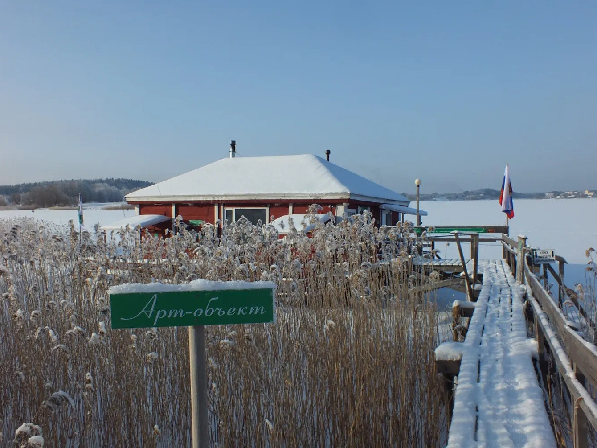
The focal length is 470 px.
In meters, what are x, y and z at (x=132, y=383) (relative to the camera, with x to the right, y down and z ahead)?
(-1.32, 1.26, 3.71)

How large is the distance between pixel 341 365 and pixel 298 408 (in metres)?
0.49

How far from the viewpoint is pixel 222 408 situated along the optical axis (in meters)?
3.53

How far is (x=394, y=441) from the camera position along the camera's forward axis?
3.56 metres

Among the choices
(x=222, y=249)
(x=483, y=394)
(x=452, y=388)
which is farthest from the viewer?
(x=222, y=249)

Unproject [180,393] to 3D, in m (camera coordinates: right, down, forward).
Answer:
(-0.97, 1.39, 3.84)

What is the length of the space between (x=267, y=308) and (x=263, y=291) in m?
0.08

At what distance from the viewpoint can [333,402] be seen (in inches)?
144

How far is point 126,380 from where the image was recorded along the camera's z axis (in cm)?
368

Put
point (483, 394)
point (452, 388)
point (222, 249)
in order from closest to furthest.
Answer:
point (483, 394)
point (452, 388)
point (222, 249)

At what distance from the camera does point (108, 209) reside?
184 feet

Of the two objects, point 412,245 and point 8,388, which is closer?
point 8,388

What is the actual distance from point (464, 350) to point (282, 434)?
1.52 m

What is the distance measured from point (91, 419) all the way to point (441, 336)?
4247 mm

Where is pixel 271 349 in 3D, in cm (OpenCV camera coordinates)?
(-23, 107, 401)

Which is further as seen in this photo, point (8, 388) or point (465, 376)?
point (8, 388)

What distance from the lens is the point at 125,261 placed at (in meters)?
4.89

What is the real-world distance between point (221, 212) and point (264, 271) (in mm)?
9682

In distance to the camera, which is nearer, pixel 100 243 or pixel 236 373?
pixel 236 373

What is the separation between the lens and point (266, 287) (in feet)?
6.80

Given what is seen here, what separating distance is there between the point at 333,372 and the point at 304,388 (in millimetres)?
300

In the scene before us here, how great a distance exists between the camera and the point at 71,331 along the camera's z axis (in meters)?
3.36

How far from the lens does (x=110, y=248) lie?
4.99 meters
